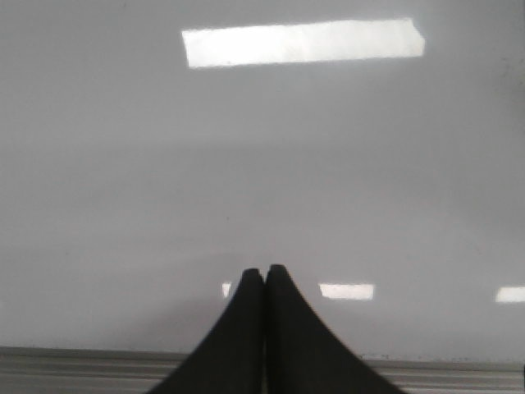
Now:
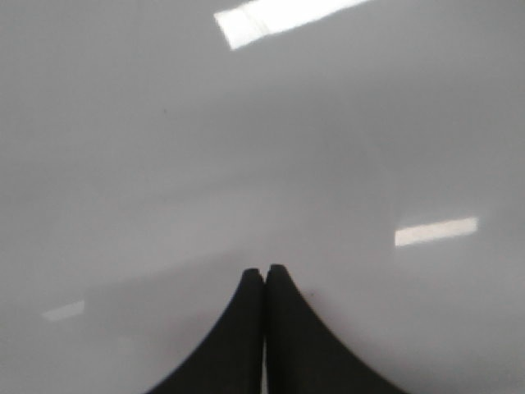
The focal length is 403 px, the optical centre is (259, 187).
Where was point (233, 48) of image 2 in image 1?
out of view
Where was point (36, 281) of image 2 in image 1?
out of view
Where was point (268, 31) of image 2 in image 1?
out of view
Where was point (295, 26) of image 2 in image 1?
out of view
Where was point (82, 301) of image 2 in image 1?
out of view
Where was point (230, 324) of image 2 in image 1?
on the gripper
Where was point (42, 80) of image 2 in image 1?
out of view
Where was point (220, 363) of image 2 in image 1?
on the gripper
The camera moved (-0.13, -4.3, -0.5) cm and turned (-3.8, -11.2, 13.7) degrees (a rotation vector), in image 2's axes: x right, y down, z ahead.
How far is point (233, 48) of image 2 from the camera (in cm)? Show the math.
Match in image 1: out of view, so can't triangulate
Depth ≈ 16.7 cm
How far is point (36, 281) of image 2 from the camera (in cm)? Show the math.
Match in image 1: out of view, so can't triangulate
Depth ≈ 18.3 cm
